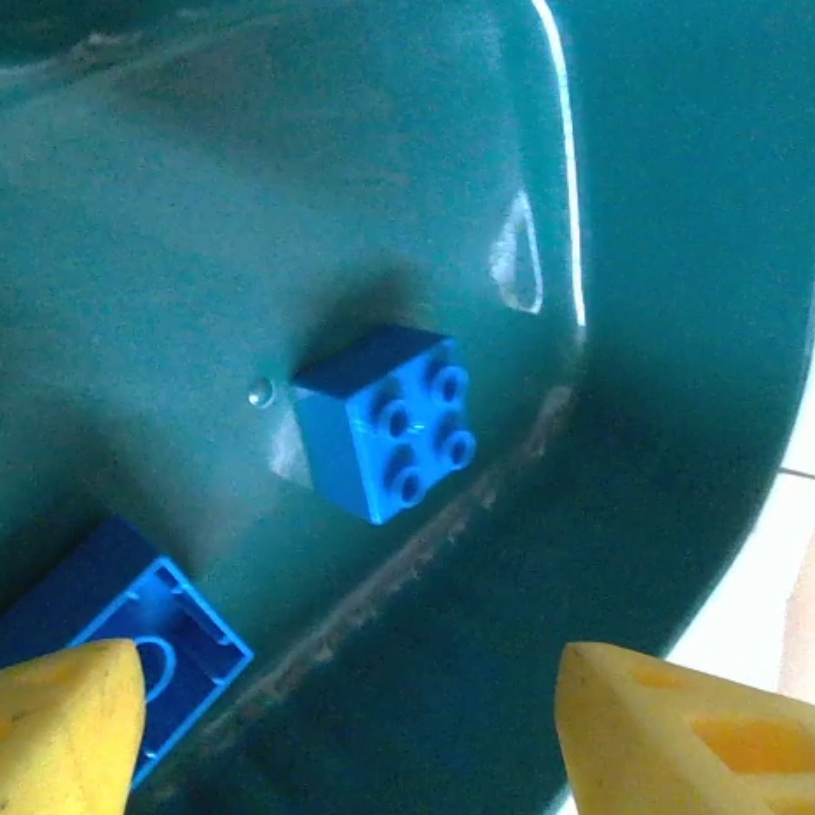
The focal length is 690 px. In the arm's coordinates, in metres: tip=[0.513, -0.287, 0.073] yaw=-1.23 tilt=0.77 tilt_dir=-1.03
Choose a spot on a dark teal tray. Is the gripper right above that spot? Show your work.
Dark teal tray: at (133, 245)
Spot straight below the gripper: (141, 529)
Offset right in the picture ~ 0.002 m
Offset up in the picture ~ 0.054 m
Picture right, in the arm's axes = (cos(yaw), sin(yaw)) = (cos(-1.23), sin(-1.23)) = (0.334, -0.942)
Picture up, in the arm's axes = (-sin(yaw), cos(yaw)) = (0.942, 0.334)
Move = offset right * picture right + offset up * picture up = 0.002 * (0.334, -0.942) + 0.054 * (0.942, 0.334) = (0.052, 0.016) m
New position = tip + move = (0.513, -0.287) + (0.052, 0.016) = (0.565, -0.271) m
Distance to move = sqrt(0.052**2 + 0.016**2) = 0.054 m
Lined up (within 0.02 m)? 0.054 >= 0.02, so no
